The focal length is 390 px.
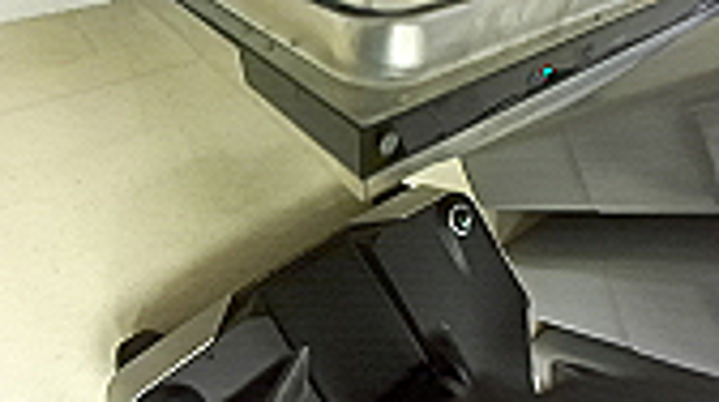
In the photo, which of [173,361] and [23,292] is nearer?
[173,361]

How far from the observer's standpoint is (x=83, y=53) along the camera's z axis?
71.6cm

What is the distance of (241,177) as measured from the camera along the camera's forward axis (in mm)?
818

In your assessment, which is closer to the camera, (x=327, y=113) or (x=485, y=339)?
(x=327, y=113)

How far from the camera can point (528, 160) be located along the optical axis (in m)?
0.886

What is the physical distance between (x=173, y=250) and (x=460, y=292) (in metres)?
0.546

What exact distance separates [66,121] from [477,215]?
769mm

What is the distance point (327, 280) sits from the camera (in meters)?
0.634

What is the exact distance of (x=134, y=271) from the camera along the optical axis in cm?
72.3

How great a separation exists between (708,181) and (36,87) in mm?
1153

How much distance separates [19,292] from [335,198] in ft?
1.968

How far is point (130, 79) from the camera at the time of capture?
29.34 inches

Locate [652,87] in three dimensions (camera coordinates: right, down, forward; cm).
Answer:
(49.1, -19.0, 64.8)

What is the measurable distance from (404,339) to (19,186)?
0.711m

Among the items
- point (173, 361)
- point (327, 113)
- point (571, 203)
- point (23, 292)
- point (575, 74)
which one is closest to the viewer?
point (327, 113)

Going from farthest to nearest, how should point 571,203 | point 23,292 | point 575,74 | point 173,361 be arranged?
point 571,203 → point 23,292 → point 173,361 → point 575,74

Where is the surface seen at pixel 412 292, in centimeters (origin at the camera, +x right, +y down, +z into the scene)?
(8.9, 15.3, 64.4)

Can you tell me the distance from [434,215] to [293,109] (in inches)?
18.29

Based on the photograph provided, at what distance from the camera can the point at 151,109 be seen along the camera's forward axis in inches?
29.84

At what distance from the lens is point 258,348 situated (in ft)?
1.763

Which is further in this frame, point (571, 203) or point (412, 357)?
point (571, 203)

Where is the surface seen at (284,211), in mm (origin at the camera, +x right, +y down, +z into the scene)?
(-164, 23, 850)

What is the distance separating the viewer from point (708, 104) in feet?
1.916
